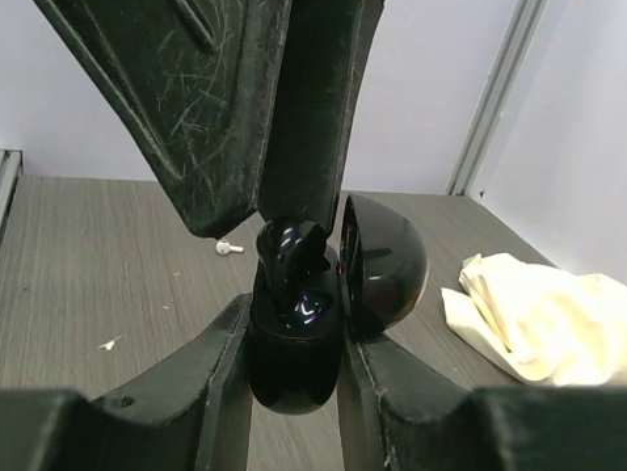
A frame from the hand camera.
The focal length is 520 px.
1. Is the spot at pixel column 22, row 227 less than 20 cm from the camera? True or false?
false
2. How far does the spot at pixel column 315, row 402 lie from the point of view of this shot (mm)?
114 mm
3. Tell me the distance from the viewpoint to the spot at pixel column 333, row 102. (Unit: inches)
4.9 in
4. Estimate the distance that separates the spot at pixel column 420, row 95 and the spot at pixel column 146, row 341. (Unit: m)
0.599 m
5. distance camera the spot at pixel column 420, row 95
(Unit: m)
0.835 m
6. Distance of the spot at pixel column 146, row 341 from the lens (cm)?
43.6 cm
